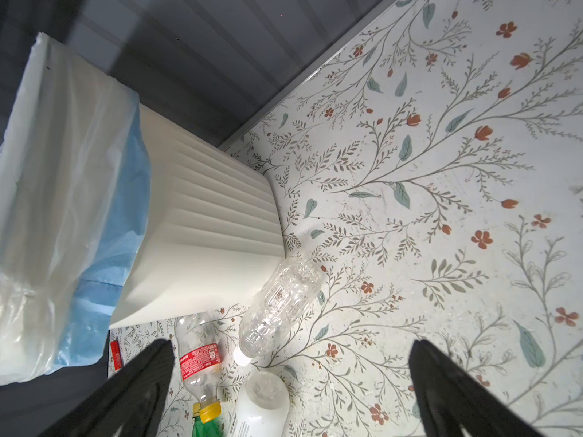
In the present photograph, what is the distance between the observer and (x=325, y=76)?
15.44 inches

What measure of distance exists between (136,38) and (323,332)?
464 mm

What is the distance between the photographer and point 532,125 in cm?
23.2

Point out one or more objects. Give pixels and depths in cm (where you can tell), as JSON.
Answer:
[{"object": "clear bottle", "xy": [280, 306]}, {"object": "red-label bottle", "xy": [199, 359], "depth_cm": 39.1}]

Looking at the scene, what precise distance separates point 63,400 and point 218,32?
88.9 cm

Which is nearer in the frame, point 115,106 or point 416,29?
point 115,106

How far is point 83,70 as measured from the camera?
20.4cm

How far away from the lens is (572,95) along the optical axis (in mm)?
219

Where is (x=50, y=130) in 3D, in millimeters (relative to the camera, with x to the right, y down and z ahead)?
(-161, -55, 164)

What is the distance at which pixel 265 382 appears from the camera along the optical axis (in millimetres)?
323

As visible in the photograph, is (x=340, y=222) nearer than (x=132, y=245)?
No

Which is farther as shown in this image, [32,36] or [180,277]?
[32,36]

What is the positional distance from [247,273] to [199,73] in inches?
12.87

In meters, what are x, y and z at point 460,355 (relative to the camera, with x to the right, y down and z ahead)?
(0.164, 0.124, 0.237)

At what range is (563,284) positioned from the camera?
0.671 ft

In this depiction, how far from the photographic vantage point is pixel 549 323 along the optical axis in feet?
0.675

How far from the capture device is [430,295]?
26.0 centimetres

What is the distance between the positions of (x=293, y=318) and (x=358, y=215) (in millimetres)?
164
